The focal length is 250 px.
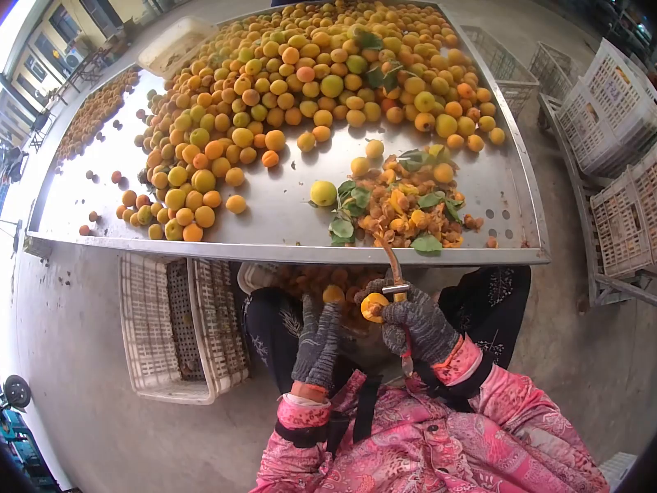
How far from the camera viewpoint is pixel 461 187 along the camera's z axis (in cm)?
43.7

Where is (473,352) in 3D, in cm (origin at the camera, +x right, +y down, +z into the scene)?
(19.3, 14.5, 27.7)

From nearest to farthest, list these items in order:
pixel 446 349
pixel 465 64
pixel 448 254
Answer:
pixel 446 349 < pixel 448 254 < pixel 465 64

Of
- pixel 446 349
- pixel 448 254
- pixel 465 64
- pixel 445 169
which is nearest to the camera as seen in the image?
pixel 446 349

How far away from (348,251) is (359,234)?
2.68 inches

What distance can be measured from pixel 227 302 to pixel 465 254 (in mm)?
686

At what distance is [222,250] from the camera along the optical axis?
1.321 ft

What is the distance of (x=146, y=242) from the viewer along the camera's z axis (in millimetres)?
425

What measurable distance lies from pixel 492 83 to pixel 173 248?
2.642 feet

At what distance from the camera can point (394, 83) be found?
1.396 feet

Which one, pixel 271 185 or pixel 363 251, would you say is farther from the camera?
pixel 271 185

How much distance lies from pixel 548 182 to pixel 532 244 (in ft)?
2.228

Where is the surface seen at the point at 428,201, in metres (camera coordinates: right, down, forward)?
(0.171, -0.076, 0.403)

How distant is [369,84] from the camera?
0.465 meters

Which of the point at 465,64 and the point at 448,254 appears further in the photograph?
the point at 465,64

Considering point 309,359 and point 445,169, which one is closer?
point 309,359

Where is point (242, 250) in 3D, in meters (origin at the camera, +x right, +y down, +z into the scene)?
(-0.140, 0.008, 0.392)

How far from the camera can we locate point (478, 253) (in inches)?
13.76

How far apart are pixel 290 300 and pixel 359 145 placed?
13.15 inches

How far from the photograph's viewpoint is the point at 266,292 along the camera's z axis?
44.1cm

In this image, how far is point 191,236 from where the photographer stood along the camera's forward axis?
44.1 cm

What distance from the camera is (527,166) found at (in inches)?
14.32

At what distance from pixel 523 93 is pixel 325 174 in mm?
974
